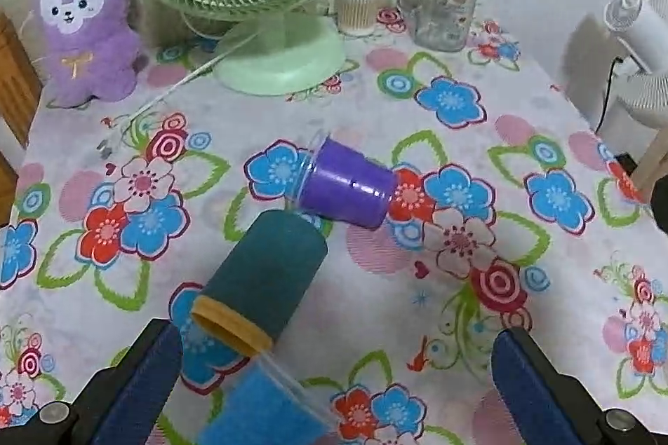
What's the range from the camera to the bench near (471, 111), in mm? 486 mm
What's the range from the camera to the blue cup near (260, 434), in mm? 235 mm
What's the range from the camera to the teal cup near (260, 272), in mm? 308 mm
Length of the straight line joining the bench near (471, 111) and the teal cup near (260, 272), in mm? 324 mm
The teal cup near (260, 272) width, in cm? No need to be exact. 6 cm
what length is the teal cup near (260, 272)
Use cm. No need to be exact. 12 cm
